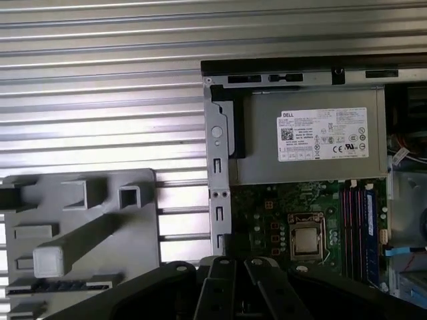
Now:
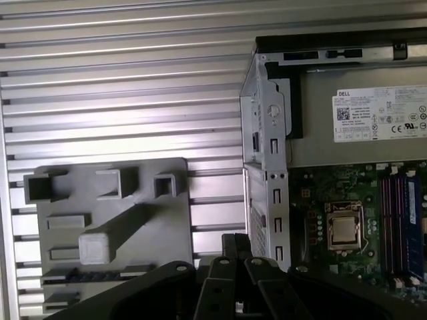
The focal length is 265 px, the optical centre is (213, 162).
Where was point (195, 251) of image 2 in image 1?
[162, 261]
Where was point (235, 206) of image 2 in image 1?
[204, 216]
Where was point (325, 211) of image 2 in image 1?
[289, 222]
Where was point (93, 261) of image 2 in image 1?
[47, 274]
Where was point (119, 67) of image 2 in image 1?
[89, 79]
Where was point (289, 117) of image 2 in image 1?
[233, 138]
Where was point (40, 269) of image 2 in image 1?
[7, 278]
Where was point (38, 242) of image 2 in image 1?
[5, 251]
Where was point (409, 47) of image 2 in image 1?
[346, 72]
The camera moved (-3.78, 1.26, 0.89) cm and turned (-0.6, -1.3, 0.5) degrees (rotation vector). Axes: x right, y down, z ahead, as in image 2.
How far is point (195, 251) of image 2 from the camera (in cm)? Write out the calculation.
Match in image 1: (162, 261)
Lens distortion: small
Without the rotation = (162, 261) rotated by (0.6, 1.3, -0.5) degrees = (169, 258)
Shift in x = 169 - 195 = -26 px
Pixels from centre = 169 - 213 = -44 px
Depth = (focal length * move right - pixels from centre * move ahead) / shift = (265 * (-3.78) - (-44) * 0.89) / (-26) = (-1001.7 - (-39.16)) / (-26) = -962.54 / (-26) = 37.0 cm
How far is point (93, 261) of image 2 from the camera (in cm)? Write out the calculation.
Match in image 1: (47, 274)
Lens distortion: small
Without the rotation = (47, 274) rotated by (0.6, 1.3, -0.5) degrees = (57, 271)
Shift in x = 57 - 93 = -36 px
Pixels from centre = 57 - 213 = -156 px
Depth = (focal length * move right - pixels from centre * move ahead) / shift = (265 * (-3.78) - (-156) * 0.89) / (-36) = (-1001.7 - (-138.84)) / (-36) = -862.86 / (-36) = 24.0 cm
